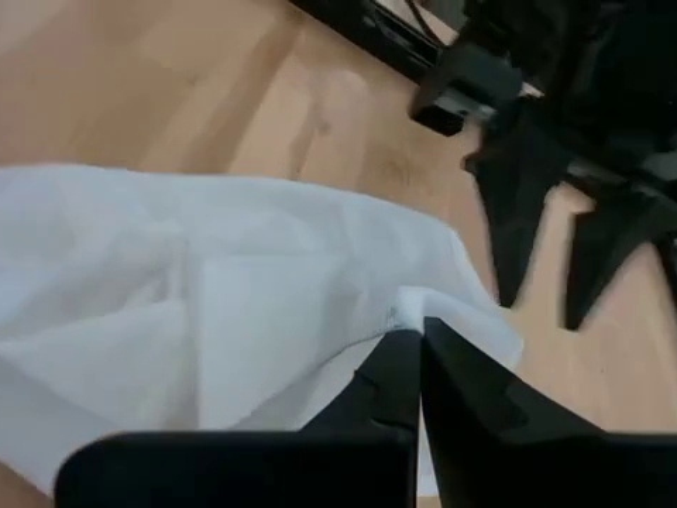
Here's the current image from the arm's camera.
**What's the distance to the surface at [58, 124] from the camera position? (in inches) Tell me briefly.**
In camera coordinates, the surface at [58, 124] has a depth of 10.9 in.

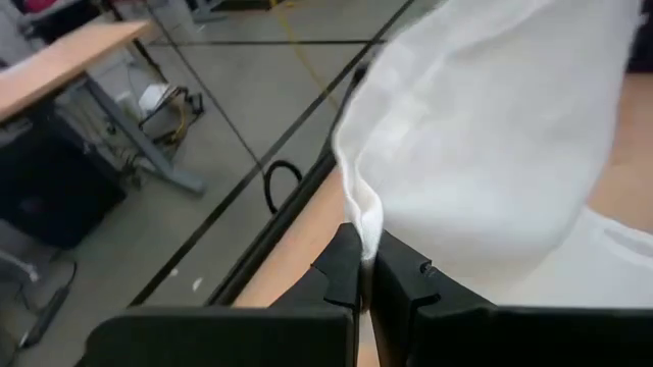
**What's the distance to the surface at [331, 152] from the camera position? (in inches) Tell me briefly.**
In camera coordinates, the surface at [331, 152] has a depth of 20.2 in.

